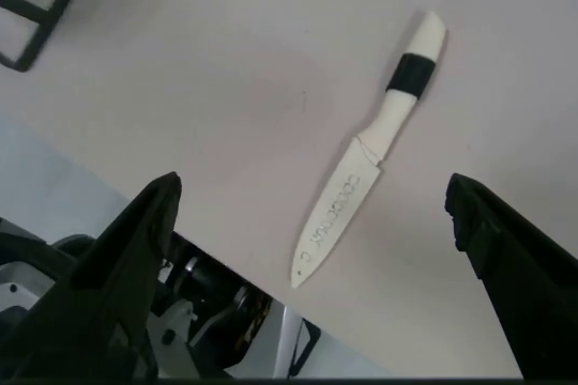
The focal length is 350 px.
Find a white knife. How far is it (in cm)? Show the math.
Location: (353, 176)
Opposite edges: (291, 283), (443, 24)
Span in the image = √((443 − 291)² + (283 − 24)²) = 300 px
Physical span ≈ 18.9 cm
Distance = focal length × physical span ÷ span in the image = 350 × 18.9 ÷ 300 = 22.0 cm
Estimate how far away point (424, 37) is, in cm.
20.7
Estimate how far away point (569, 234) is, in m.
0.21
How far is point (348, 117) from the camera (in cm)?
22.3
